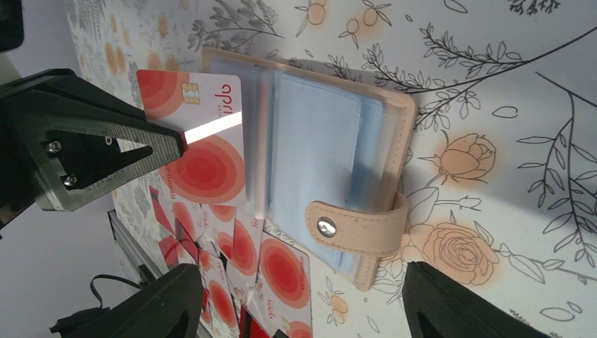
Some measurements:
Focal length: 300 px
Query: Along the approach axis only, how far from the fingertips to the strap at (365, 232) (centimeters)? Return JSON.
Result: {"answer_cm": 3.0}
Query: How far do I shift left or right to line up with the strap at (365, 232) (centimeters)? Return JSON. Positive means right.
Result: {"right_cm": 2.4}
